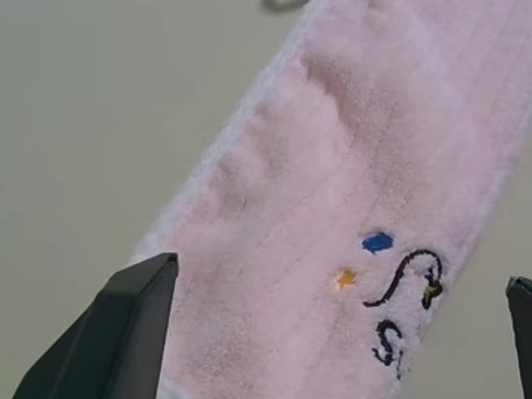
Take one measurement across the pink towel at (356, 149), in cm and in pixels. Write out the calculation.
True span ≈ 10.5 cm
Edges: (251, 88), (483, 224)
Apparent span = √((483 - 251)² + (224 - 88)²) = 269 px
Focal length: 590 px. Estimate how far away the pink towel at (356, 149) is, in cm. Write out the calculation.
Distance from the camera = focal length × true span / apparent span = 590 × 10.5 / 269 = 23.0 cm
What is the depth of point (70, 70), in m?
0.247
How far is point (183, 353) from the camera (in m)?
0.188
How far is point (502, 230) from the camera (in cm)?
24.1
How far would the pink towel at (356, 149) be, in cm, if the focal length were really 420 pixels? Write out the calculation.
Distance from the camera = focal length × true span / apparent span = 420 × 10.5 / 269 = 16.4 cm
